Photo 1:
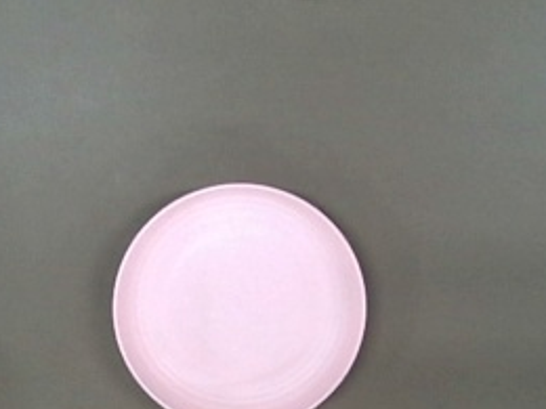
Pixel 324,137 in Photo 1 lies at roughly 0.647 m from the camera.
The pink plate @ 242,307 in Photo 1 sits 0.648 m from the camera.
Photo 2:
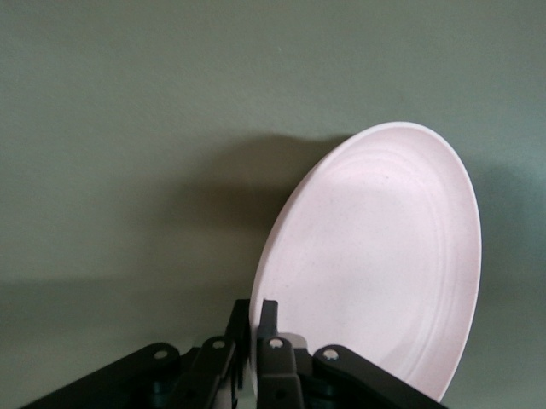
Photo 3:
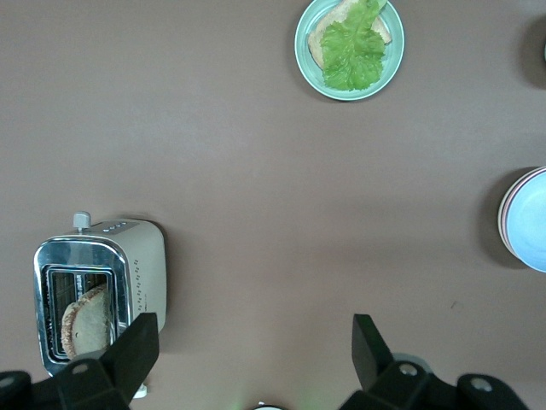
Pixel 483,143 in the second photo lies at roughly 0.312 m from the camera.
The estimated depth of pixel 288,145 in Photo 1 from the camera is 0.646 m.
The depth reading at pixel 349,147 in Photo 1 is 0.648 m.
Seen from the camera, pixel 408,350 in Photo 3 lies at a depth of 0.695 m.
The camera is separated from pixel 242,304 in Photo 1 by 0.648 m.
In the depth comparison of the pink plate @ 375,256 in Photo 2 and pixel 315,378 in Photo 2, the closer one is pixel 315,378 in Photo 2.
